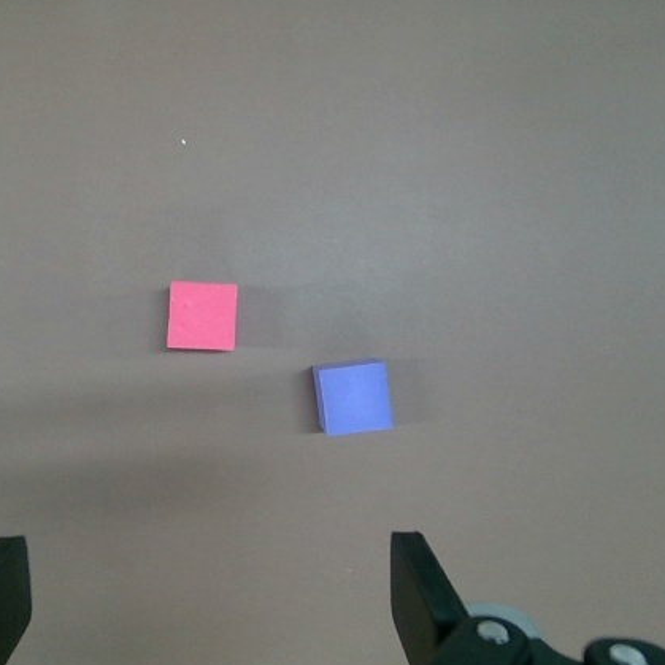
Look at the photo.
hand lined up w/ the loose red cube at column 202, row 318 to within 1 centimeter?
no
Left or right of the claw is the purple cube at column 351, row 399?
Confirmed: right.
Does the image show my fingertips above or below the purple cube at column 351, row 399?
In the image, the fingertips are below the purple cube at column 351, row 399.
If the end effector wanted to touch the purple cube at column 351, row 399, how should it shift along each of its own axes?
You'd move 0.103 meters right, 0.053 meters down and 0.376 meters forward.
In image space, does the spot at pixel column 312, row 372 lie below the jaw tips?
No.
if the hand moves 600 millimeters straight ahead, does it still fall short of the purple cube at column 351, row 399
no
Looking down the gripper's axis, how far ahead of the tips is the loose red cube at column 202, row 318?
0.385 meters more.
